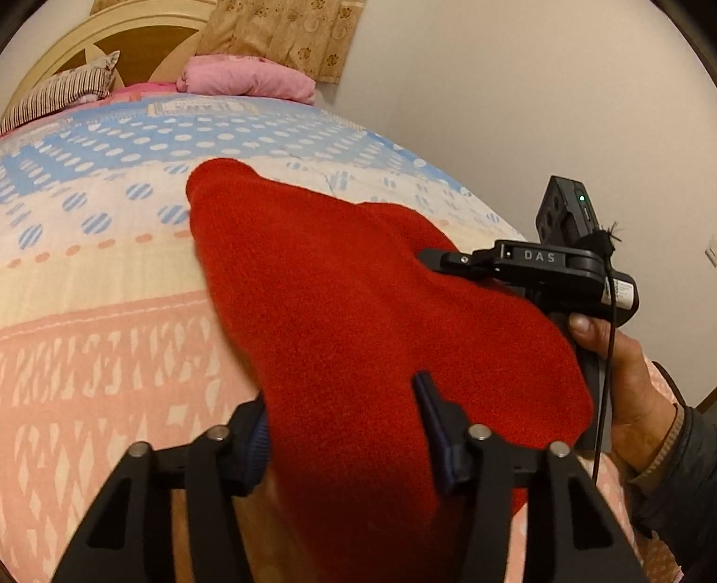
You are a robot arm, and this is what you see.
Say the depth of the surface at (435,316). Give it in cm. 15.7 cm.
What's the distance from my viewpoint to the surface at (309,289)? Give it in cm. 12.0 cm.
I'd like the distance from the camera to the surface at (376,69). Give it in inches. 56.6 in.
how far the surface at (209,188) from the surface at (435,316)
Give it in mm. 167 mm.
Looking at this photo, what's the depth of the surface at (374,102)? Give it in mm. 1619 mm.
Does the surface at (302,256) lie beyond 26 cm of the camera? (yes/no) No.
